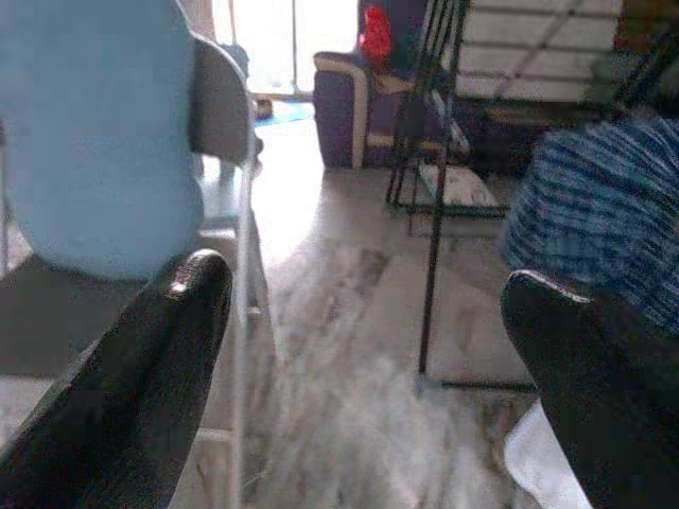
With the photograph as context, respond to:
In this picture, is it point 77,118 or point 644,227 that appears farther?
point 77,118

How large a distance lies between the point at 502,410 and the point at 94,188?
912 millimetres

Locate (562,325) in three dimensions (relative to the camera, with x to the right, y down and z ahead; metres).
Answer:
(0.040, 0.013, 0.079)

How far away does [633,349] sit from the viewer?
66 millimetres

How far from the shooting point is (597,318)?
0.072 metres

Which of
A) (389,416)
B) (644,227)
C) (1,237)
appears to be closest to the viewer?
(644,227)

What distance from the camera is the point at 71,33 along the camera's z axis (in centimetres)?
57.0

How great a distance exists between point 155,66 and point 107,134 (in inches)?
4.55

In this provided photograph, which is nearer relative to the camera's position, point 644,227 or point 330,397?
point 644,227

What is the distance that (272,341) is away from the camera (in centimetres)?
109.7

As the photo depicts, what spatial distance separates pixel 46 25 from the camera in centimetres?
57.0

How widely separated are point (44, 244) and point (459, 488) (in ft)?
2.760

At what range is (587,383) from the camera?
7.3 cm

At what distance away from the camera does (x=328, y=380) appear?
101.4 cm

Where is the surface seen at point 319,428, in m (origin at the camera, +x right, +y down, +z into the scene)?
(-0.052, 0.370, 0.917)

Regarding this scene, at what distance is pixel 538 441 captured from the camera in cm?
74.2

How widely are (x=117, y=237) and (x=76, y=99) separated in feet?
0.644

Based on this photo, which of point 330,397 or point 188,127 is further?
point 330,397

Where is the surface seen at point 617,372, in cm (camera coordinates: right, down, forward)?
(4.1, 1.8, 6.5)

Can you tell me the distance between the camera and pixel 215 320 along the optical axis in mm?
88

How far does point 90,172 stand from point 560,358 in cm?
68.3

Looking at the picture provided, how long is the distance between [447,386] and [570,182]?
66.1cm

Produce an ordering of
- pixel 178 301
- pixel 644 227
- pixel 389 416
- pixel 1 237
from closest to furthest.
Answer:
1. pixel 178 301
2. pixel 644 227
3. pixel 1 237
4. pixel 389 416
